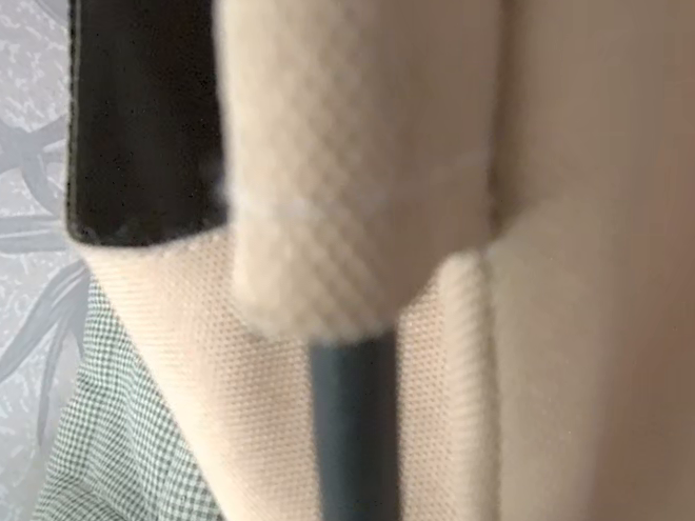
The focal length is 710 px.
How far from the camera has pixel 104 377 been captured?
65.8 centimetres

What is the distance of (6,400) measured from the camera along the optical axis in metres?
0.676

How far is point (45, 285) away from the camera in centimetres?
70.2

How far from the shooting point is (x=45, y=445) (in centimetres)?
69.5

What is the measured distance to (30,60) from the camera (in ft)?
2.308

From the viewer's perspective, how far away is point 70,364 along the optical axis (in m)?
0.713
